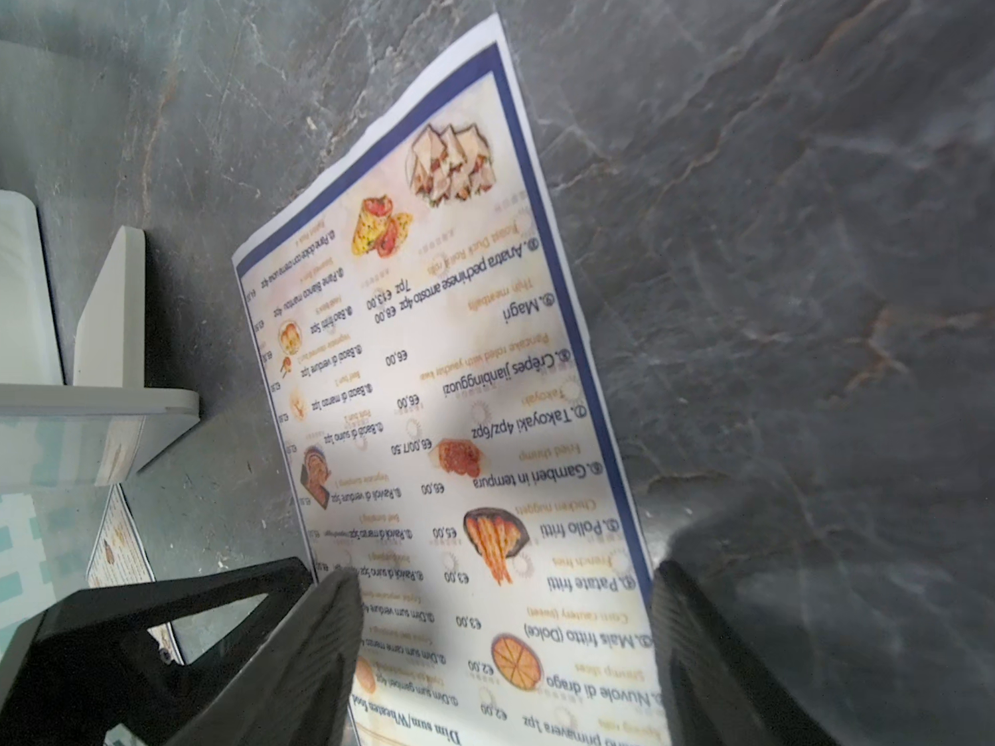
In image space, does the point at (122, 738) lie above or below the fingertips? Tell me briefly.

In the image, the point at (122, 738) is below the fingertips.

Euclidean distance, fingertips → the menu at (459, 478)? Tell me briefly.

Looks like 4.0 cm.

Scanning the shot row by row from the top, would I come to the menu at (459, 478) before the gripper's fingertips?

Yes.

